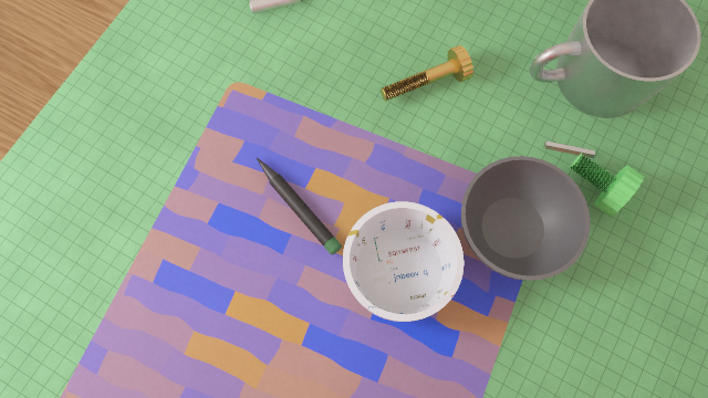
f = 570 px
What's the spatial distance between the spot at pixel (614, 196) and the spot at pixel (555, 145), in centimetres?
6.4
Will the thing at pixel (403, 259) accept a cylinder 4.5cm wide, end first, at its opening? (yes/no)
yes
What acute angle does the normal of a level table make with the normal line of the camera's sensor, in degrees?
17
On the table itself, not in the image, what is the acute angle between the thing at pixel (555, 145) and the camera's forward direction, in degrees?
77
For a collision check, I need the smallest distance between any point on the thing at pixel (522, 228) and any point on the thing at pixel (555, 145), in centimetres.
3.8
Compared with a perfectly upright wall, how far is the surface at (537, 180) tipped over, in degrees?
28
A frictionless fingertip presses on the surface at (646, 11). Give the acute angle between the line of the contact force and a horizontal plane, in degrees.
2
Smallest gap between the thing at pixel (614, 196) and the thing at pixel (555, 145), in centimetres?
1.2
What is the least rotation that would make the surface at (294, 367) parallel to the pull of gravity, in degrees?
90
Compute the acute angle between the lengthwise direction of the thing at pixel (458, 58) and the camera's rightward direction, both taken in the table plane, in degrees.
24
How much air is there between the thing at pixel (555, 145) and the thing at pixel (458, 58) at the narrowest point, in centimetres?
7.9
